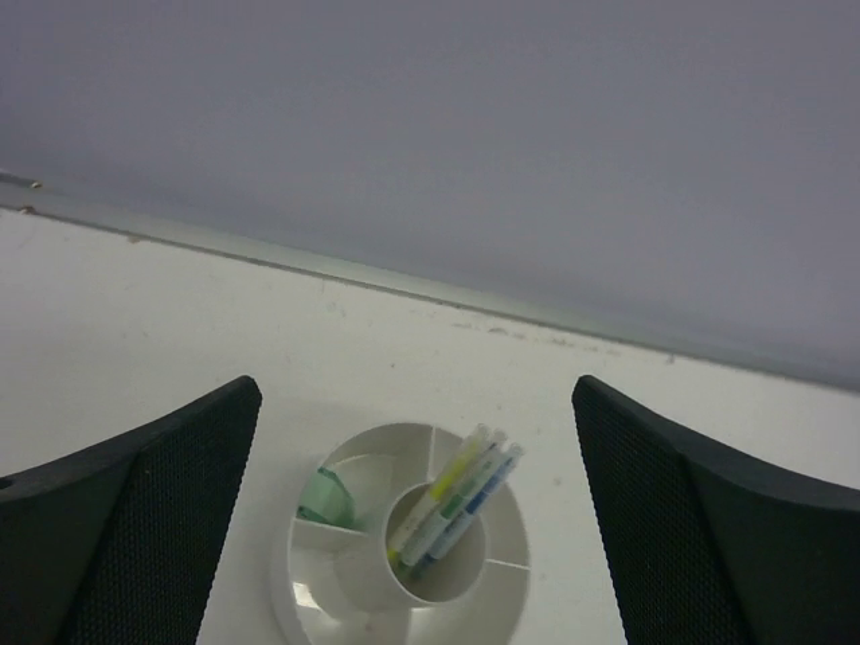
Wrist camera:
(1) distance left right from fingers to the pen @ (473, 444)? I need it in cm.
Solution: 2.7 cm right
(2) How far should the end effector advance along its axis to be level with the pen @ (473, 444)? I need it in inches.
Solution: 2.1 in
